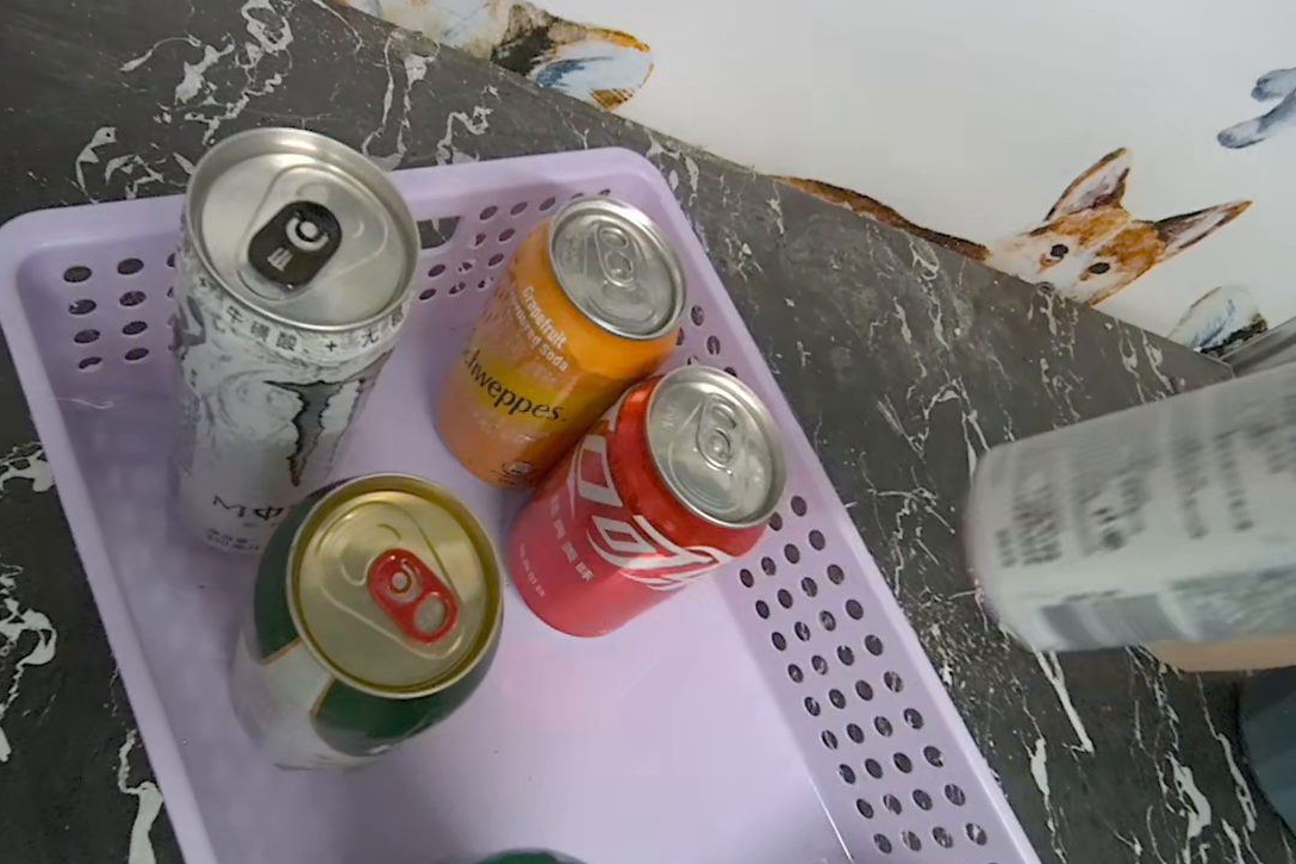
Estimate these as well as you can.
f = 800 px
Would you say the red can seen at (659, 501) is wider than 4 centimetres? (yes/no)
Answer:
yes
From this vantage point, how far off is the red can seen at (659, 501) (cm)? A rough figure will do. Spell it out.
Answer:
twenty-five centimetres
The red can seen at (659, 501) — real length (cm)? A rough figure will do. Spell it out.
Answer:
twelve centimetres
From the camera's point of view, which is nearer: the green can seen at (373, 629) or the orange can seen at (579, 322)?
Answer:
the green can
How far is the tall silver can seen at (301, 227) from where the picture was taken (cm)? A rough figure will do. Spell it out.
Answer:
nineteen centimetres
